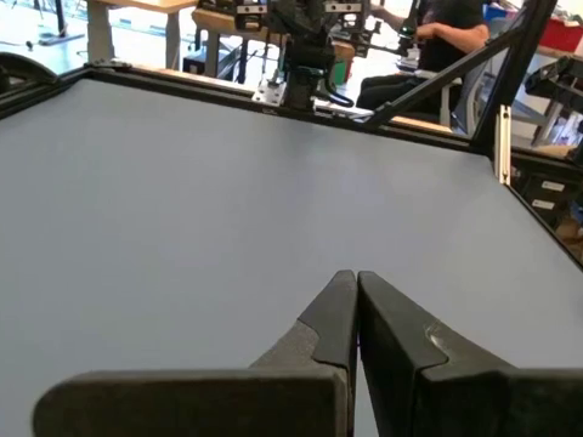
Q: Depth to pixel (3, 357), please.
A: It's about 10.1 inches away.
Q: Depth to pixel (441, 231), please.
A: It's about 18.4 inches away.
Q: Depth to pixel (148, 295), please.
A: It's about 12.5 inches away.
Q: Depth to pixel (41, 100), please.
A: It's about 23.4 inches away.
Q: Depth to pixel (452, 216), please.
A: It's about 19.8 inches away.
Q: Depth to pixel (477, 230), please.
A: It's about 19.1 inches away.
